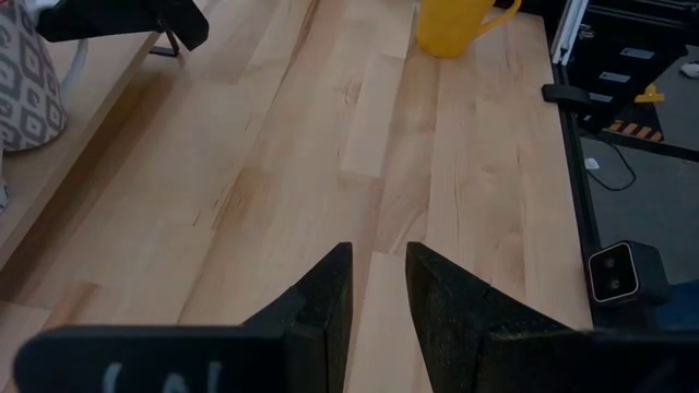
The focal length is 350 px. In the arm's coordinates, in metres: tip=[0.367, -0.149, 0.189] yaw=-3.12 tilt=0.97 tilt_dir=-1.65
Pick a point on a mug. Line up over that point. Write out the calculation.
Mug: at (450, 27)
Spot straight below the gripper: (333, 369)
Gap right in the image ≈ 0.125 m
Gap up in the image ≈ 0.367 m
Image right, in the arm's axes = (cos(yaw), sin(yaw)) = (cos(-3.12), sin(-3.12)) = (-1.000, -0.022)
Image up, in the arm's axes = (-sin(yaw), cos(yaw)) = (0.022, -1.000)
Move = gap right × image right + gap up × image up = 0.125 × (-1.000, -0.022) + 0.367 × (0.022, -1.000) = (-0.117, -0.370) m
Target = tip + move = (0.367, -0.149) + (-0.117, -0.370) = (0.250, -0.519) m
Length of the move = √((-0.117)² + (-0.370)²) = 0.388 m
Already lined up (within 0.02 m)? 0.388 ≥ 0.02, so no
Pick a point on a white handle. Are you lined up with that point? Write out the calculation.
White handle: at (69, 82)
Spot straight below the gripper: (333, 369)
Gap right in the image ≈ -0.235 m
Gap up in the image ≈ 0.204 m
Image right, in the arm's axes = (cos(yaw), sin(yaw)) = (cos(-3.12), sin(-3.12)) = (-1.000, -0.022)
Image up, in the arm's axes = (-sin(yaw), cos(yaw)) = (0.022, -1.000)
Move = gap right × image right + gap up × image up = -0.235 × (-1.000, -0.022) + 0.204 × (0.022, -1.000) = (0.239, -0.199) m
Target = tip + move = (0.367, -0.149) + (0.239, -0.199) = (0.606, -0.348) m
Length of the move = √(0.239² + (-0.199)²) = 0.311 m
Lined up (within 0.02 m)? 0.311 ≥ 0.02, so no
